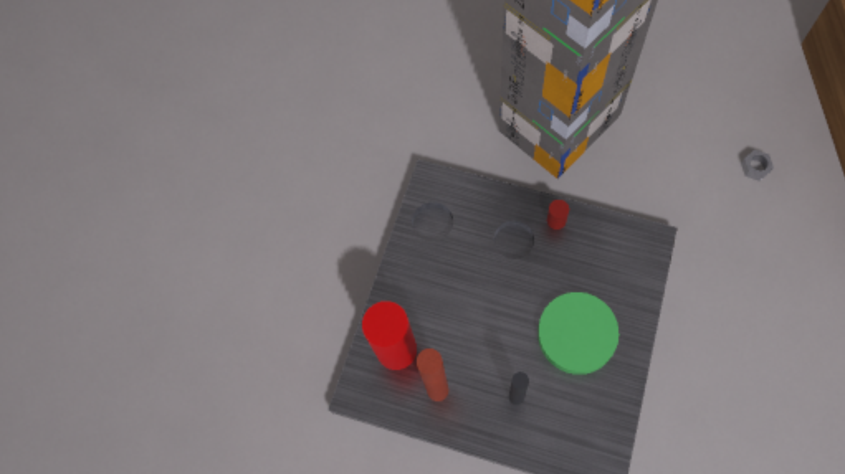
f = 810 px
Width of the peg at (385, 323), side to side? 1.8 centimetres
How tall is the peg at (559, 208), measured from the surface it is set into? 1.5 centimetres
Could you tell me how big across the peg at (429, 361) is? 1.0 centimetres
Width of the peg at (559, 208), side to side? 0.9 centimetres
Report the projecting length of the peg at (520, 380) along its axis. 4.0 centimetres
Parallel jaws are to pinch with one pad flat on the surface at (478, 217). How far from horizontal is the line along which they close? 90 degrees
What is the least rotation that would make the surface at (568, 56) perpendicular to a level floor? 0 degrees
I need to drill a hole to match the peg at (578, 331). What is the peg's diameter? 3.6 centimetres
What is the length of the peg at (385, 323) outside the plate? 4.8 centimetres
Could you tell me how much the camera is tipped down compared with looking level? 70 degrees
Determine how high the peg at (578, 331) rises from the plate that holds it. 0.7 centimetres
